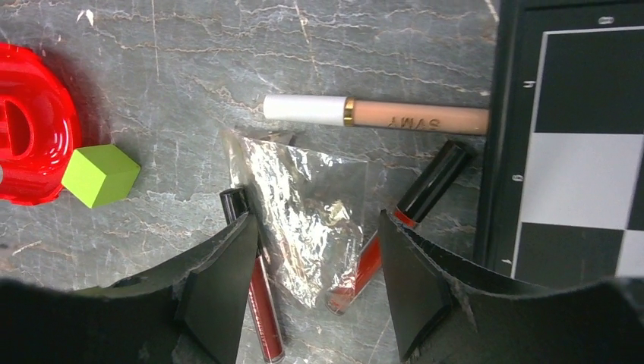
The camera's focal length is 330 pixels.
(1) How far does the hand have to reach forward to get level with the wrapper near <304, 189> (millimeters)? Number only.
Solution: 23
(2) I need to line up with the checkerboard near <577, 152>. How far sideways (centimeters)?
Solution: right 9.8
